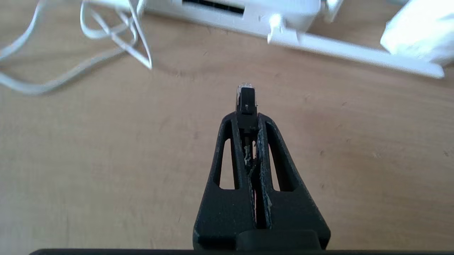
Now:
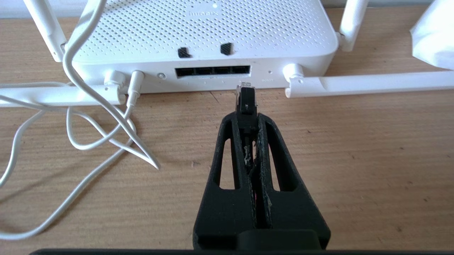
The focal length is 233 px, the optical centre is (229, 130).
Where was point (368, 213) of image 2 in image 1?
[302, 139]
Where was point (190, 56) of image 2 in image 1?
out of view
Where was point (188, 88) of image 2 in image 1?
[189, 14]
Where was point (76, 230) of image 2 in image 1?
[75, 95]
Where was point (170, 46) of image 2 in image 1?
out of view
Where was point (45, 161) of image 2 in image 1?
[54, 40]
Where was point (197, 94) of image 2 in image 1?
[194, 23]
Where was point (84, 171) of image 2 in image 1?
[87, 56]
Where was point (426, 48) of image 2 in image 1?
[391, 38]
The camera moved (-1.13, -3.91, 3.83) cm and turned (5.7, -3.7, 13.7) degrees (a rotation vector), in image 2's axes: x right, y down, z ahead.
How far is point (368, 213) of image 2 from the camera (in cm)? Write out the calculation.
Match in image 1: (302, 139)
Lens distortion: small
Corrected for the turn = (302, 139) rotated by (-5.7, 3.7, -13.7) degrees = (322, 143)
Disparity in y = 143 − 213 = -70 px
Pixels from centre = 143 − 130 = 13 px
Depth = (focal length × move down − pixels from centre × move ahead) / disparity = (233 × (-3.91) − 13 × 3.83) / (-70) = (-911.03 − 49.79) / (-70) = -960.82 / (-70) = 13.7 cm
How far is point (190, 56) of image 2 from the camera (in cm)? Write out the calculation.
Match in image 1: out of view, so can't triangulate
Depth by eye ≈ 15.5 cm
